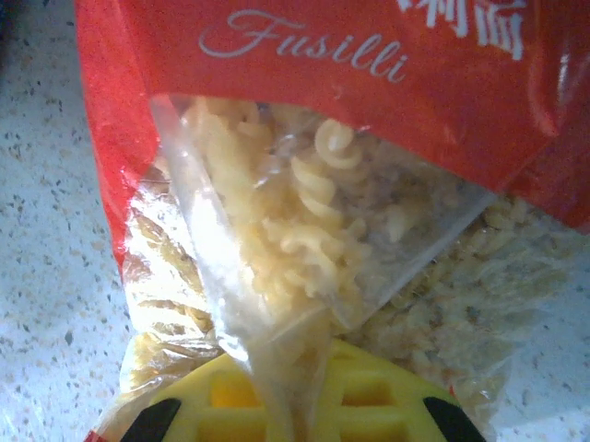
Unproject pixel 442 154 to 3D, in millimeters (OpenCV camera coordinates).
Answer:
(32, -16, 80)

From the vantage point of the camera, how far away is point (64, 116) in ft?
0.454

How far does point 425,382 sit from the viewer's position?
6.7 centimetres

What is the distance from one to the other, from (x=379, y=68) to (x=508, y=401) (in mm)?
130

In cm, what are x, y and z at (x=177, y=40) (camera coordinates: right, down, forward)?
(-2.2, -3.5, 6.7)

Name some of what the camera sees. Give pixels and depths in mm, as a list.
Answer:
- red bag (304, 138): 75 mm

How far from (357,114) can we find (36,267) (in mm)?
142

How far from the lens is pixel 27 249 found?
0.144 meters

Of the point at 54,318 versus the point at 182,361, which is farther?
the point at 54,318

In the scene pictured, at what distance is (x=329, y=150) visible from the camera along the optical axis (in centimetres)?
7.5

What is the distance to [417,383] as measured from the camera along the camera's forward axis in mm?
67

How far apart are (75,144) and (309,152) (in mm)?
110

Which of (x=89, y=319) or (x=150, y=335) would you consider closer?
(x=150, y=335)

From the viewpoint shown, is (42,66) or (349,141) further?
(42,66)

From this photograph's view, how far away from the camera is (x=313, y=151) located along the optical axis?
75 millimetres

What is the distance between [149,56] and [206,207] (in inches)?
1.21

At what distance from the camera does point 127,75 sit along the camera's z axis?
0.081 metres

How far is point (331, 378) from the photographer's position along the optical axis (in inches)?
2.75
